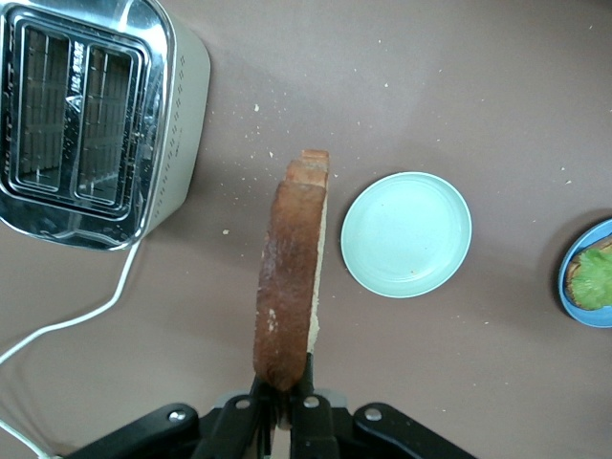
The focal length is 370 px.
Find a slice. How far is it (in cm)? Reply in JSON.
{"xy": [289, 277], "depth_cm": 11.4}
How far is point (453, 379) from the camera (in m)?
0.661
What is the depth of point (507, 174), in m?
0.556
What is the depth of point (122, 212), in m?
0.359
